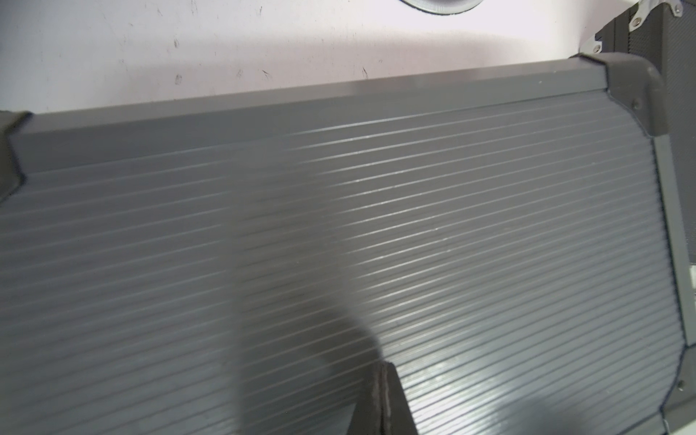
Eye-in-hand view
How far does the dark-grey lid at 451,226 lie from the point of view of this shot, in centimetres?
Roughly 11.2cm.
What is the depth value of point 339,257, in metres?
I'd say 0.099m.
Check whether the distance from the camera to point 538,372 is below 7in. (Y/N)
Y.
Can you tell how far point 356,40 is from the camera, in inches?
Point 356,40 sits about 8.1in away.
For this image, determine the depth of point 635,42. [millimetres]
That's 211mm.
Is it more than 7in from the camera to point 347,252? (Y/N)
N.
